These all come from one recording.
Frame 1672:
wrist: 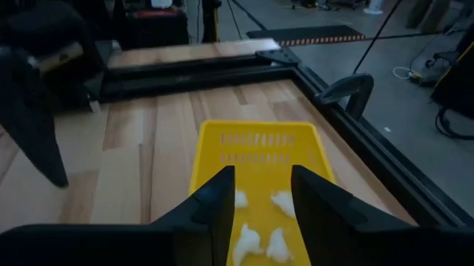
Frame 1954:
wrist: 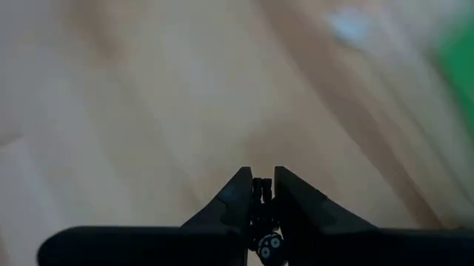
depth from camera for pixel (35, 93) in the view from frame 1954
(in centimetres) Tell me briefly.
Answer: 18.3 cm.
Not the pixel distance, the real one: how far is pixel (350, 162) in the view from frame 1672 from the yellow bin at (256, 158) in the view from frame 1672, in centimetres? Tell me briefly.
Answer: Around 11.6 cm.
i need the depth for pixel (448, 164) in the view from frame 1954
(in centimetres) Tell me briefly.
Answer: 17.1 cm.
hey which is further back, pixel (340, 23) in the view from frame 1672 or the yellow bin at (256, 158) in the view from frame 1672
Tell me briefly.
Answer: Pixel (340, 23) in the view from frame 1672 is deeper.
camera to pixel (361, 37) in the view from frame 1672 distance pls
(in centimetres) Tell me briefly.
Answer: That's 283.8 cm.
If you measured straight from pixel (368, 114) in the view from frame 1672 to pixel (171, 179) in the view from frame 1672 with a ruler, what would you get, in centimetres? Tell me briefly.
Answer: About 177.8 cm apart.
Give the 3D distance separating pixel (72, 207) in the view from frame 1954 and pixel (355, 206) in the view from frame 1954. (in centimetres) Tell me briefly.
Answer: About 20.4 cm apart.
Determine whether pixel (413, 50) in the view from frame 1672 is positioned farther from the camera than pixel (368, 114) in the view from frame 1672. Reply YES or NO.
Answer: YES
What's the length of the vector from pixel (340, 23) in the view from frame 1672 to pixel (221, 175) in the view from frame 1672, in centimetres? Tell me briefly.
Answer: About 367.7 cm, straight-line.
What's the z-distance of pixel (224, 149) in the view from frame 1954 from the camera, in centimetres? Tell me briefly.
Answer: 17.6 cm, roughly.
